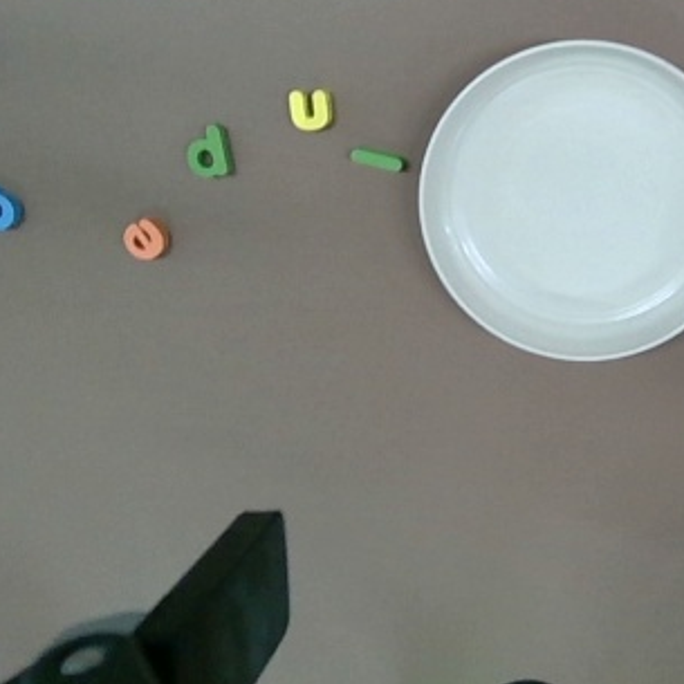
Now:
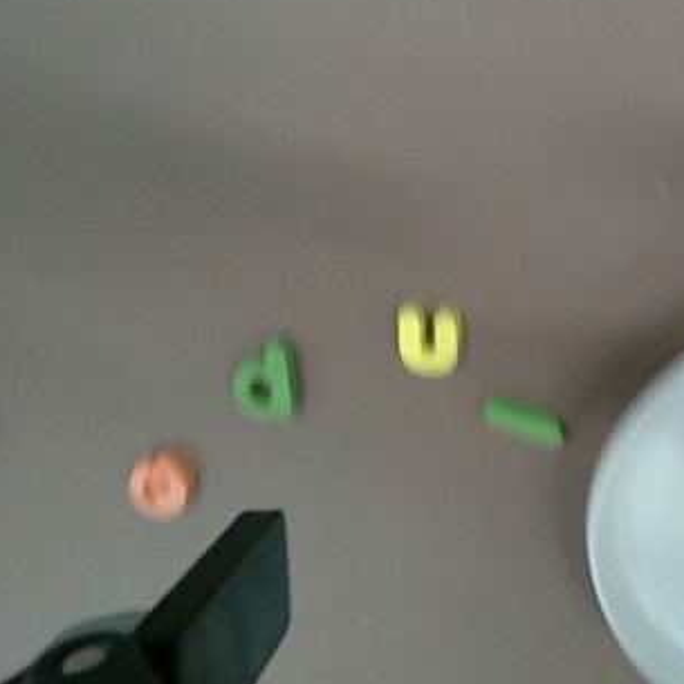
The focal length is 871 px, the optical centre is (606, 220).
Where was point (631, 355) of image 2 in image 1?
[437, 103]
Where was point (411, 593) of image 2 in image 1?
[319, 296]
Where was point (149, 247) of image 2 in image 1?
[125, 69]
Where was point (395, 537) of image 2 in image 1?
[304, 255]
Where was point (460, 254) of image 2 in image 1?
[323, 47]
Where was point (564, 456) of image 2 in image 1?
[405, 180]
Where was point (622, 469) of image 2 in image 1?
[435, 171]
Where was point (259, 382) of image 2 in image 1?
[204, 153]
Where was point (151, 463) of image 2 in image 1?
[138, 222]
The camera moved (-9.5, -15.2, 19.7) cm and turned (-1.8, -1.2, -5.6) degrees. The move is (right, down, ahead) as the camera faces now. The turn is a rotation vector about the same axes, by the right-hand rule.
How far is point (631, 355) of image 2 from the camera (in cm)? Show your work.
Same point in image 1: (437, 103)
Lens distortion: small
With the camera's turn undone = (437, 103) rotated by (1.8, 1.2, 5.6) degrees = (469, 60)
Shift in y = 60 − 355 = -295 px
Pixels from centre = 60 − 220 = -160 px
Depth = (focal length × move down − pixels from centre × move ahead) / shift = (871 × (-15.2) − (-160) × 19.7) / (-295) = (-13239.2 − (-3152)) / (-295) = -10087.2 / (-295) = 34.2 cm
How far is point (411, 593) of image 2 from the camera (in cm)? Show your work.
Same point in image 1: (319, 296)
Lens distortion: small
With the camera's turn undone = (319, 296) rotated by (1.8, 1.2, 5.6) degrees = (335, 241)
Shift in y = 241 − 593 = -352 px
Pixels from centre = 241 − 220 = 21 px
Depth = (focal length × move down − pixels from centre × move ahead) / shift = (871 × (-15.2) − 21 × 19.7) / (-352) = (-13239.2 − 413.7) / (-352) = -13652.9 / (-352) = 38.8 cm
